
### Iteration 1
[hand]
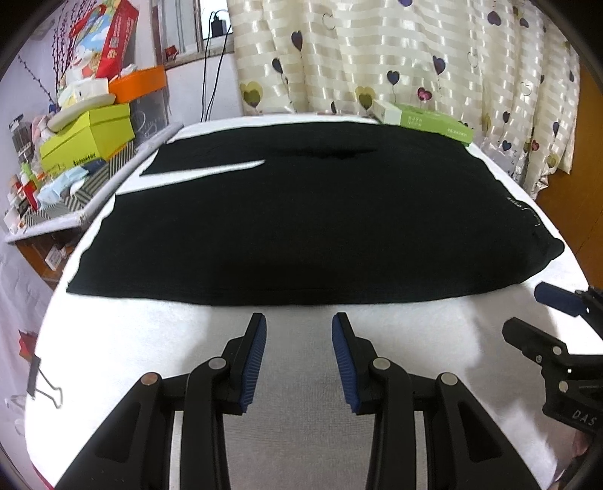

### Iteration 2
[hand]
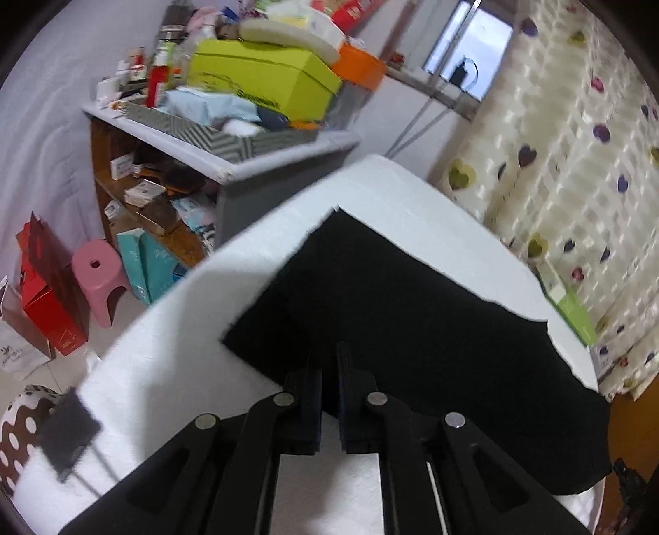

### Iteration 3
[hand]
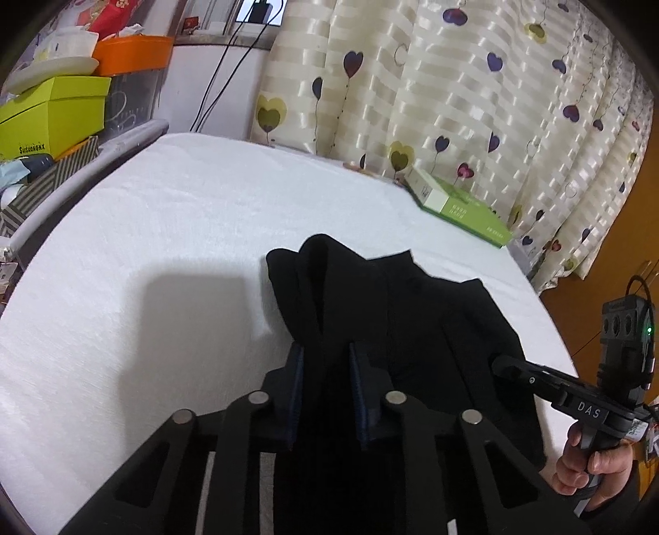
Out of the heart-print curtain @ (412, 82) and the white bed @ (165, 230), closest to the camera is the white bed.
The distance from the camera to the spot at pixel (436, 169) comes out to 0.500 metres.
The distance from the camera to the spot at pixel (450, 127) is 0.417 metres.
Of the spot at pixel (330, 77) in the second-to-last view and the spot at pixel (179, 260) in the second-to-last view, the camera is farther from the spot at pixel (179, 260) in the second-to-last view.
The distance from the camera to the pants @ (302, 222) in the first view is 0.183 metres.
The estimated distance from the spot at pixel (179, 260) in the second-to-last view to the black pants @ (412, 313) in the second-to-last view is 0.444 metres.
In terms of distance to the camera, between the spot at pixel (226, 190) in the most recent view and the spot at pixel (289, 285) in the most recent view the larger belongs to the spot at pixel (226, 190) in the most recent view.
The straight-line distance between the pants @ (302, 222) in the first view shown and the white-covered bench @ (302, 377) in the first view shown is 0.116 metres.
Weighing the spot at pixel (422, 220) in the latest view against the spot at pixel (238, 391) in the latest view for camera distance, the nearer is the spot at pixel (238, 391) in the latest view.
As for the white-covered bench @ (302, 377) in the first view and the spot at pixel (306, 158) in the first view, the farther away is the spot at pixel (306, 158) in the first view.
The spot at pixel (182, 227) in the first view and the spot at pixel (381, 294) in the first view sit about 0.171 metres from each other.
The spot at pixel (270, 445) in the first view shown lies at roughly 0.089 metres from the camera.
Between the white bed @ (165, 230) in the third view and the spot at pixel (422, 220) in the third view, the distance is 0.339 metres.
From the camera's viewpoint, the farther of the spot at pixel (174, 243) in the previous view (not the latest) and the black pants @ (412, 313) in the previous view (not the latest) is the spot at pixel (174, 243) in the previous view (not the latest).
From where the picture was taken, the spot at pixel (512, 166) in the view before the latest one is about 0.404 metres away.
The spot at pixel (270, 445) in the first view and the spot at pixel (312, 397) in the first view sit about 0.035 metres from each other.
